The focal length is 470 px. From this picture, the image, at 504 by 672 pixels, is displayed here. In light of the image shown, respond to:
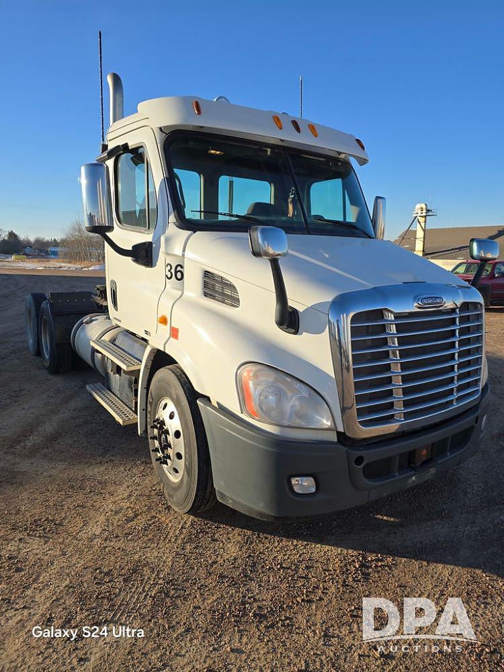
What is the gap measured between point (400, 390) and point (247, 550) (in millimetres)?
1416

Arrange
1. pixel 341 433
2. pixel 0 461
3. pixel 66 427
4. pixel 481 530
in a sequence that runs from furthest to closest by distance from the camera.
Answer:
pixel 66 427 > pixel 0 461 > pixel 481 530 > pixel 341 433

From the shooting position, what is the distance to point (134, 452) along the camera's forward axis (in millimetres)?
4391

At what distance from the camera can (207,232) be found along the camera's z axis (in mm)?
3404

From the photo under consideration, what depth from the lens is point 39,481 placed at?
3822 millimetres

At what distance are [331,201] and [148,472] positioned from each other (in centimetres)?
287

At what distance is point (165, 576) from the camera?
107 inches

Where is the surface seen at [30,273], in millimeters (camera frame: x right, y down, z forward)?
(-17249, -4895, 36500)

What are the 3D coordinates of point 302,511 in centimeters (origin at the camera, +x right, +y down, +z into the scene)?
(28, 97, 258)

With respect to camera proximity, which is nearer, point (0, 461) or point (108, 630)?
point (108, 630)

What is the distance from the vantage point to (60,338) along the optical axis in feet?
22.3

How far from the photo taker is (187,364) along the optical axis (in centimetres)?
304

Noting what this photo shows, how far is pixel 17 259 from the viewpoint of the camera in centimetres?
7038

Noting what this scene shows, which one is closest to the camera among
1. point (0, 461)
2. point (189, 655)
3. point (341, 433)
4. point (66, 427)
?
point (189, 655)

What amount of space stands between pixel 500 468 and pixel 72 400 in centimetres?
482

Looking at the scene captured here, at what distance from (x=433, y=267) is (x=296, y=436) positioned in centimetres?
176

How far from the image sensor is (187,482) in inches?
123

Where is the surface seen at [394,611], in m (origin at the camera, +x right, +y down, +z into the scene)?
(0.76, 1.48, 2.51)

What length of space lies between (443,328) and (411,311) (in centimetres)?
38

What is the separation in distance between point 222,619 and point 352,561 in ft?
3.02

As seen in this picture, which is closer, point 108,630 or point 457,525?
point 108,630

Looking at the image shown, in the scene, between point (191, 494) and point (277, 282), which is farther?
point (191, 494)

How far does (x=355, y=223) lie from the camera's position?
4.25 meters
